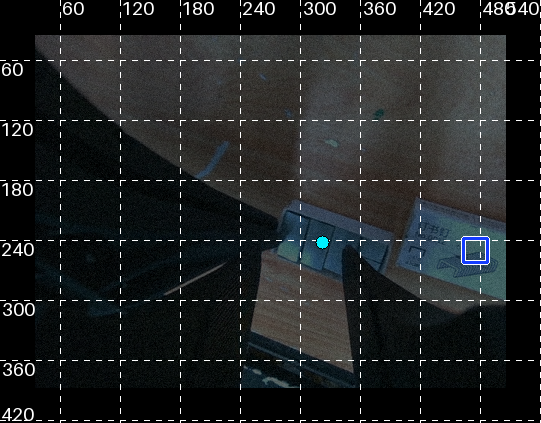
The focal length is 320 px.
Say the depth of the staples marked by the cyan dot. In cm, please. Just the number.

15.9

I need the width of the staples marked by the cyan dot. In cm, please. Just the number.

1.2

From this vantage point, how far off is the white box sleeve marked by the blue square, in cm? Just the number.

13.3

